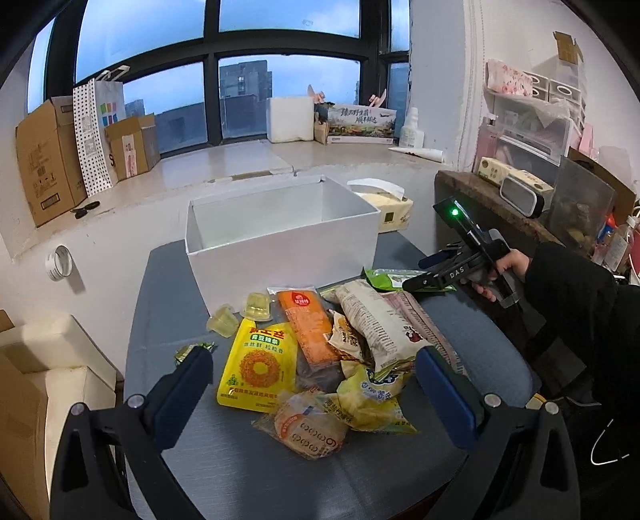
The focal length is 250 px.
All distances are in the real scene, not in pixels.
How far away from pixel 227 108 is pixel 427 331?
1059 millimetres

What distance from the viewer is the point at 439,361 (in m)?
0.09

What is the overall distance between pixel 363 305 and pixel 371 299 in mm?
16

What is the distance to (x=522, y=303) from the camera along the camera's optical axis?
0.884ft

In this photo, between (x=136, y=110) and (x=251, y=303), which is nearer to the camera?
(x=251, y=303)

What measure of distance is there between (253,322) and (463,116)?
0.84 metres

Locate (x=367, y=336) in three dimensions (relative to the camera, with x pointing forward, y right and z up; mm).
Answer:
(256, 56, -64)

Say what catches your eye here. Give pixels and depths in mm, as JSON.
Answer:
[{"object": "white box", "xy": [279, 236], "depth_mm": 306}]

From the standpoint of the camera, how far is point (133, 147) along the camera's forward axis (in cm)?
54.7

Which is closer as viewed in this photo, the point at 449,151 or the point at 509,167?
the point at 509,167

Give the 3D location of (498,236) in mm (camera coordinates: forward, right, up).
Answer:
(268, 252, 57)

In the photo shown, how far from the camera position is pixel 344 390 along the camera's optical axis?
20.8 centimetres

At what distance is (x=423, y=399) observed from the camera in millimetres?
249

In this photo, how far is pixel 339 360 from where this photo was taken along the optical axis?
0.27 metres

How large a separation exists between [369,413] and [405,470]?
95mm

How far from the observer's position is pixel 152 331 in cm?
31.4

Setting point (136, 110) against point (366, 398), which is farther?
point (136, 110)

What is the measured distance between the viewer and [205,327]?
328 mm
